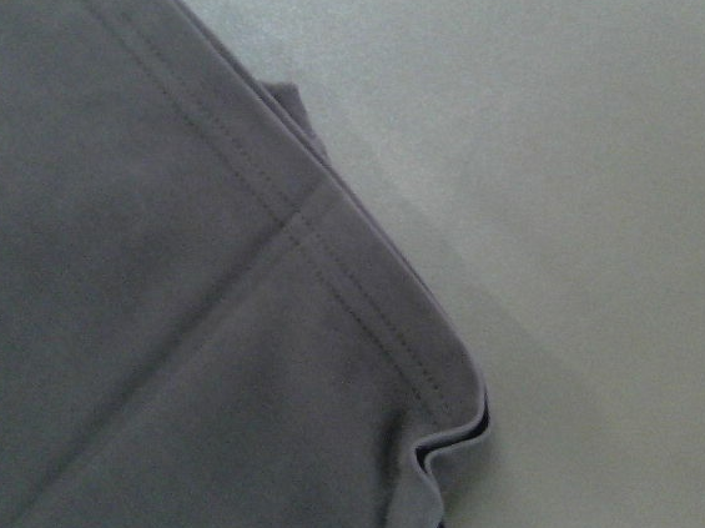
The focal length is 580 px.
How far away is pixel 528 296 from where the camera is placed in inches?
6.61

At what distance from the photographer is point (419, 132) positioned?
17.5 centimetres

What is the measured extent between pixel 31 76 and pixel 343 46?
99mm

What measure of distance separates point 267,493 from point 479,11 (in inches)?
6.12

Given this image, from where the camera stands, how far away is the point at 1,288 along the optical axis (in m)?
0.174

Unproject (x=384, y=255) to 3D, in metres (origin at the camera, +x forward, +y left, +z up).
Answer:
(0.166, -0.009, 0.003)

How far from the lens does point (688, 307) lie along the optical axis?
165 millimetres

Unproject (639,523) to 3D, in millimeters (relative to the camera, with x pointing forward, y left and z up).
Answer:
(159, -79, -72)

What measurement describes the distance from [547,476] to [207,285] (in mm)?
111

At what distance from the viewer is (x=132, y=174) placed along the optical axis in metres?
0.174

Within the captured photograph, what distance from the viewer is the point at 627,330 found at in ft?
0.542

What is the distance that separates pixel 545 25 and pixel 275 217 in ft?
0.329

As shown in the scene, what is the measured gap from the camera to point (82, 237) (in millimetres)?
173

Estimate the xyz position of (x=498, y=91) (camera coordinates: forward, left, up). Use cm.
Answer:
(17.5, -4.4, 5.2)

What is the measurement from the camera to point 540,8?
0.177 metres

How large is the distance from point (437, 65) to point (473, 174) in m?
0.035

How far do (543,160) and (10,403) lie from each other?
0.571 feet

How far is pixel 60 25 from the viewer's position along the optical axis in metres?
0.183
